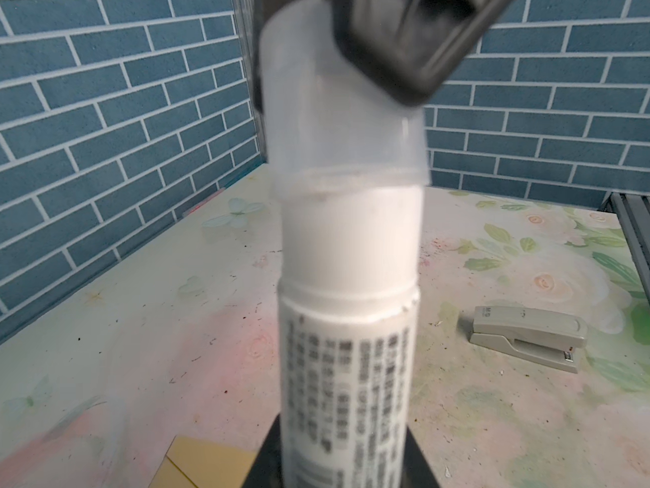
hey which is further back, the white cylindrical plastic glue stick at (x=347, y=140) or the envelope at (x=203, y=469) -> the envelope
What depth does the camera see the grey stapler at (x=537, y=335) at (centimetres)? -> 33.9 cm
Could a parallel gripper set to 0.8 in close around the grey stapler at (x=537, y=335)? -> no
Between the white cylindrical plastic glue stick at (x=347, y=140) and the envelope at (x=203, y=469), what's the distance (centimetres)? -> 33.8 cm
